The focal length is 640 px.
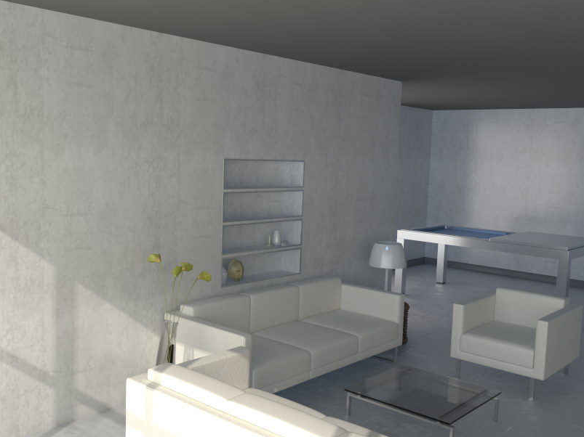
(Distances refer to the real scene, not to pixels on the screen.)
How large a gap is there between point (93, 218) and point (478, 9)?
2.56 metres

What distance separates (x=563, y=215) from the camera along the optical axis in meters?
9.07

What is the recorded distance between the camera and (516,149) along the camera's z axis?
31.0 feet

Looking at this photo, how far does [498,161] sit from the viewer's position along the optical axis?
966 cm

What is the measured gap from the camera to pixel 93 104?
13.1 ft

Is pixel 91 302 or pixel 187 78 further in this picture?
pixel 187 78

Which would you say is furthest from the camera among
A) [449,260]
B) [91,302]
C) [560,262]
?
[449,260]

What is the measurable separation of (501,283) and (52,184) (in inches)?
274

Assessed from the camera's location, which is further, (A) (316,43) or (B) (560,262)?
(B) (560,262)

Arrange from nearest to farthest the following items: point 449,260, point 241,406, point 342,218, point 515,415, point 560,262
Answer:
point 241,406 < point 515,415 < point 342,218 < point 560,262 < point 449,260

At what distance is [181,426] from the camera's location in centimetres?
294

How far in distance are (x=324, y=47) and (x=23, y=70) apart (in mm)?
2052

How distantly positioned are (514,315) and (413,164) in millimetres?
4944

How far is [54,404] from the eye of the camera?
3.98 meters

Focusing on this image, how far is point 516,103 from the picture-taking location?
8532mm

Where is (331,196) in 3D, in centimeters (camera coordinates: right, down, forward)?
(36, -20, 586)

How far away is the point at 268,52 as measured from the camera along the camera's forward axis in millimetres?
4979

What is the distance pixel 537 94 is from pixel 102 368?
219 inches

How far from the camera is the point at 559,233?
359 inches

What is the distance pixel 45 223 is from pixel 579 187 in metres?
7.46

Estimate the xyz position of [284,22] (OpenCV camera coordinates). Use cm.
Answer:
(-5, -116, 381)

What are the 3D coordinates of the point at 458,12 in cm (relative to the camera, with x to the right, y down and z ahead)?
(87, -108, 337)

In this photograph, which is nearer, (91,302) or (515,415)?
(91,302)
